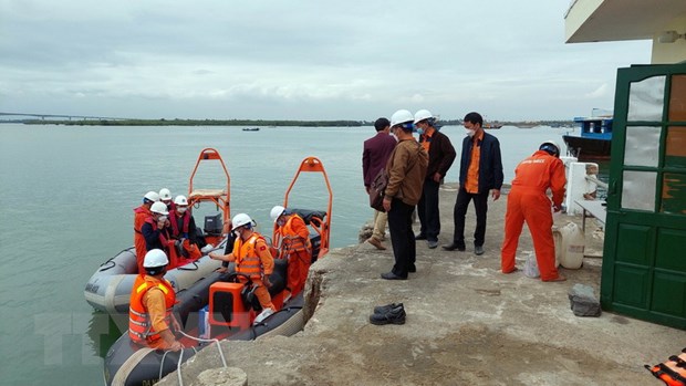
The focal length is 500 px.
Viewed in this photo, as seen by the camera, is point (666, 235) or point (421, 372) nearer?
point (421, 372)

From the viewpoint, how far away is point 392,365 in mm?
3168

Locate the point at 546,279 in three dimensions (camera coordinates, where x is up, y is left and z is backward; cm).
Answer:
(-83, -196, -478)

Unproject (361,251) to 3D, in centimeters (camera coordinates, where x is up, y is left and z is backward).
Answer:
(-71, -22, -598)

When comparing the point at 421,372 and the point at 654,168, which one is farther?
the point at 654,168

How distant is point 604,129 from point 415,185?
3608cm

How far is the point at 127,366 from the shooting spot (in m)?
4.20

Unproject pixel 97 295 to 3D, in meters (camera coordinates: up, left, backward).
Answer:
(-1.38, 3.28, -6.63)

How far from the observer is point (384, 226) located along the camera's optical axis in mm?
6316

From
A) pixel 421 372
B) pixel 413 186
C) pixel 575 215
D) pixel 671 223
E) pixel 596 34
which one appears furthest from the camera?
pixel 575 215

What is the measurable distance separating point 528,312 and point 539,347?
0.65 m

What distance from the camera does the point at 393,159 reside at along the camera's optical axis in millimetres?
4789

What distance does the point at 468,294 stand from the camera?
4434 mm

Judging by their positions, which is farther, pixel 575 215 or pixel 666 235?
pixel 575 215

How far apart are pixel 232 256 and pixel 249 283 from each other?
51 cm

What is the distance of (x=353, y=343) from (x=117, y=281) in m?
4.51

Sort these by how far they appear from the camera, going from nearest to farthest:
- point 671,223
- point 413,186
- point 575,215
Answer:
point 671,223
point 413,186
point 575,215

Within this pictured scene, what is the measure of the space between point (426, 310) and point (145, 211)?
481 centimetres

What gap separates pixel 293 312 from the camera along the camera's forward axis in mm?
5281

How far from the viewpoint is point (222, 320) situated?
515cm

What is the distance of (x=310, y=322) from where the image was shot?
152 inches

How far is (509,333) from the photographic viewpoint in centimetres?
362

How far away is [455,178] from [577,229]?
76.6ft
